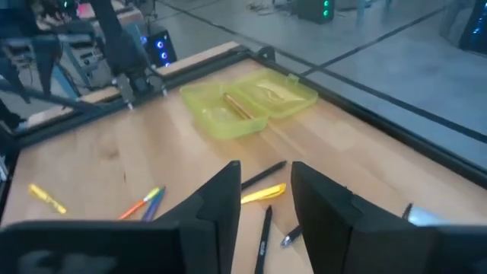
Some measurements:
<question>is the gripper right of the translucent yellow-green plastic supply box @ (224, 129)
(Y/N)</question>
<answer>Y</answer>
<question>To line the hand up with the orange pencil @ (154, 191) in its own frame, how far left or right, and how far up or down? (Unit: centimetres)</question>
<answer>It's 17.6 centimetres left and 20.4 centimetres down in the gripper's frame.</answer>
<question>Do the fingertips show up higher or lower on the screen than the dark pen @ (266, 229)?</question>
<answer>In the photo, the fingertips appear higher than the dark pen @ (266, 229).</answer>
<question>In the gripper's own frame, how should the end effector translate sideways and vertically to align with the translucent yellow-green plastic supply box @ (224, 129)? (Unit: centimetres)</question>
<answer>You'd move 4.8 centimetres left and 10.2 centimetres down.</answer>
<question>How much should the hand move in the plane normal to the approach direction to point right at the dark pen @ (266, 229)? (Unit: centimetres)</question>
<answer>The alignment correction needed for the dark pen @ (266, 229) in gripper coordinates is 2.5 centimetres right and 20.7 centimetres down.</answer>
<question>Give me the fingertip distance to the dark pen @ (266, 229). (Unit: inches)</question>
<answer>Around 11.5 inches, I'd say.</answer>
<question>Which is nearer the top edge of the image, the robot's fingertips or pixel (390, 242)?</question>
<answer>The robot's fingertips are nearer the top of the image than pixel (390, 242).</answer>
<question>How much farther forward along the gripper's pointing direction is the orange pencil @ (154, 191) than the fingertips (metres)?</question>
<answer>The orange pencil @ (154, 191): 0.300 metres.</answer>
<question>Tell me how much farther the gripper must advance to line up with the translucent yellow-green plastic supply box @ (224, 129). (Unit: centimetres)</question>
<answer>36.3 centimetres along the approach axis.</answer>
